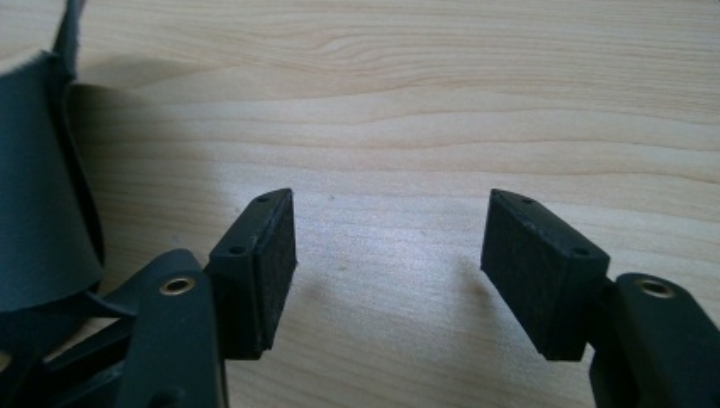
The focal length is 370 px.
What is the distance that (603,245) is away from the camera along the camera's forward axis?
0.12m

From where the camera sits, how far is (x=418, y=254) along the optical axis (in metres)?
0.12

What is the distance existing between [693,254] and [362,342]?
10.9 centimetres

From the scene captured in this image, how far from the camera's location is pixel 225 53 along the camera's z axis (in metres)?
0.17

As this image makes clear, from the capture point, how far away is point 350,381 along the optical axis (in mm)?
106

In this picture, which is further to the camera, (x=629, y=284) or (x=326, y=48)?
(x=326, y=48)

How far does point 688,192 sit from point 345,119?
12.6cm

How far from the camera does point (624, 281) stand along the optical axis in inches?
2.61

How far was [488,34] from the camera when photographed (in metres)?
0.17

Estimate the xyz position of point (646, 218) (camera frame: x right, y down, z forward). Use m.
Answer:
(0.097, 0.005, 0.123)

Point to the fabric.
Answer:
(34, 211)

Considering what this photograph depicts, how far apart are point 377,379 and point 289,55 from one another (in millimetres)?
142

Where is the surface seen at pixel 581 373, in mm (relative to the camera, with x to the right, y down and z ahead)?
(63, 48, 103)

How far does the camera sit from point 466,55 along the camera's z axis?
6.47 inches

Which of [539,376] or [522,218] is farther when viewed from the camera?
[539,376]

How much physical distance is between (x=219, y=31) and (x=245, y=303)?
0.16 metres

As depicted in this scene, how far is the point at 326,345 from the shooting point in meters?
0.11

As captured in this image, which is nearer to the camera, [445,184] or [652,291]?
[652,291]
